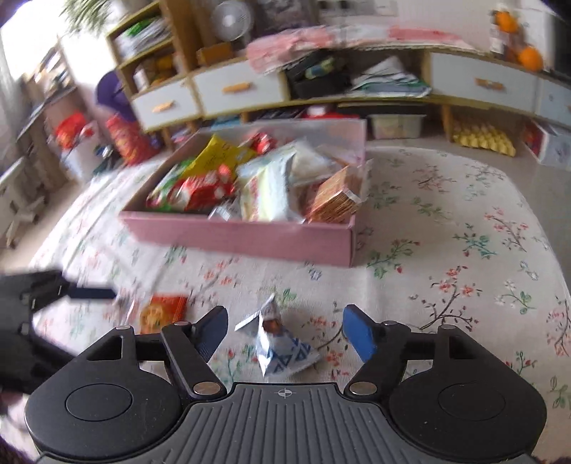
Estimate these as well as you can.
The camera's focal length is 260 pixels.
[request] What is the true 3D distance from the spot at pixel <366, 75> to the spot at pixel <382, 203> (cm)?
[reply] Around 80.5 centimeters.
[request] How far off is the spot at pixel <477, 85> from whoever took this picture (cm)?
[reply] I'd say 63.4 centimeters.
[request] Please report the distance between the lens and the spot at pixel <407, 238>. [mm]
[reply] 218 millimeters.
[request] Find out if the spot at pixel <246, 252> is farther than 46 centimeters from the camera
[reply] No
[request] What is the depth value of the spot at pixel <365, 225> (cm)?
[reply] Around 23.9 centimeters.
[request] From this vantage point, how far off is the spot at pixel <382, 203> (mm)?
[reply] It's about 254 millimeters away.
